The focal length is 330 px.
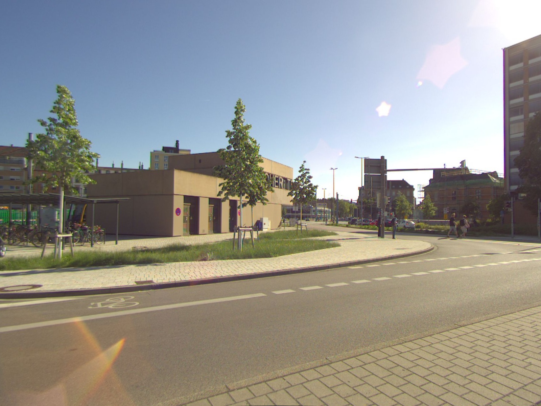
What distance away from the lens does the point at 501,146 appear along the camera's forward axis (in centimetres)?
7265

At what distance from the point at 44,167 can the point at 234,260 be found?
7.40 meters

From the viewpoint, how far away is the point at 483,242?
17.9 metres

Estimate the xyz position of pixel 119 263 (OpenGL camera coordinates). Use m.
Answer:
(-4.71, -1.82, -10.46)

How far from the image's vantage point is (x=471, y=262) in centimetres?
1026

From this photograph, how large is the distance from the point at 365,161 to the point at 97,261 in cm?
2095

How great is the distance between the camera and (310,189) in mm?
26402

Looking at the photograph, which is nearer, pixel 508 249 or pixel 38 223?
pixel 508 249

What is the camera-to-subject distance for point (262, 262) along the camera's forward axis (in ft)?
33.2

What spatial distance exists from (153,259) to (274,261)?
4.15 meters

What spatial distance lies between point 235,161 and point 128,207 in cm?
1404

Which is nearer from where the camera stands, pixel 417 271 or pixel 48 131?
pixel 417 271

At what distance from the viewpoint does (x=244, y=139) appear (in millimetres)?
14125

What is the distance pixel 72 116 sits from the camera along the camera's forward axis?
39.3 feet

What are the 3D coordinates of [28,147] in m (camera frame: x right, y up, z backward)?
(-8.10, 1.78, -11.37)

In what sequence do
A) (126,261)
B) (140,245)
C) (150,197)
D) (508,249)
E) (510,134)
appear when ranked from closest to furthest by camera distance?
(126,261) < (508,249) < (140,245) < (150,197) < (510,134)

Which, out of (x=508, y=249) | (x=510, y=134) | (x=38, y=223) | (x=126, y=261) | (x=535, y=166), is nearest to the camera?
(x=126, y=261)

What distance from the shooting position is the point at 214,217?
93.7 ft

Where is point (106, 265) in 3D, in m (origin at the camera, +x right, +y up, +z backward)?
(-4.87, -1.78, -10.01)

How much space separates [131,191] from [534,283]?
2427 centimetres

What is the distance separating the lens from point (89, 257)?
1110cm

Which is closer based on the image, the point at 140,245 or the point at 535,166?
the point at 140,245

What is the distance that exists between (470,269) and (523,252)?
6639 millimetres
